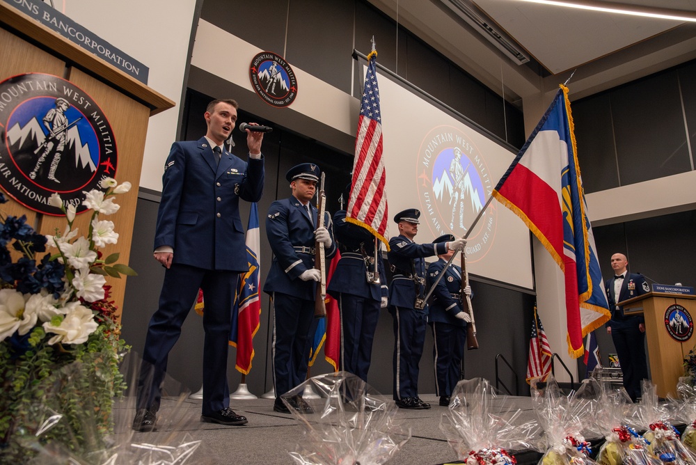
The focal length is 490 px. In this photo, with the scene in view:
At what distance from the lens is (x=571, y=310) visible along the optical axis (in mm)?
2516

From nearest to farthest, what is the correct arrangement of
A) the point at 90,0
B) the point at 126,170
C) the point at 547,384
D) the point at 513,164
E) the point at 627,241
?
the point at 126,170 < the point at 547,384 < the point at 90,0 < the point at 513,164 < the point at 627,241

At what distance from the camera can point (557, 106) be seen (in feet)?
10.1

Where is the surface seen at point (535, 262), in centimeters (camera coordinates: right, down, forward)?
(265, 42, 690)

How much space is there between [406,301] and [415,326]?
20 centimetres

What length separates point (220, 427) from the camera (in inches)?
67.4

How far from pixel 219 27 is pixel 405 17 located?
2.80 metres

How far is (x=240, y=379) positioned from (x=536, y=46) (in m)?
5.67

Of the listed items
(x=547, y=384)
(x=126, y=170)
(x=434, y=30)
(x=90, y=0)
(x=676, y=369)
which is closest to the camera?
(x=126, y=170)

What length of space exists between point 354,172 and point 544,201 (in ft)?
4.14

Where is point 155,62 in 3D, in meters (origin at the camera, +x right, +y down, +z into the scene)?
(-1.07, -0.95, 2.72)

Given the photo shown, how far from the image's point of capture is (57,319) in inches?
27.3

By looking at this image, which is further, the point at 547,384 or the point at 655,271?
the point at 655,271

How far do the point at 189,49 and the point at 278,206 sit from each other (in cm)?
116

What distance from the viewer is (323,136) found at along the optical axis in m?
4.51

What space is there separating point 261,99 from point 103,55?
8.94 feet

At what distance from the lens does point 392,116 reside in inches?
179

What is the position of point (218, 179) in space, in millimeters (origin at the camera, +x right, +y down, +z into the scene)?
(-514, -208, 1937)

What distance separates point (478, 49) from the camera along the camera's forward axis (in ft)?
21.2

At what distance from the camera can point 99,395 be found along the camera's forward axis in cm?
73

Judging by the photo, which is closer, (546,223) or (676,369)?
(546,223)

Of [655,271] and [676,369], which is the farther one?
[655,271]

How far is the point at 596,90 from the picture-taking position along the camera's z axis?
7613 mm
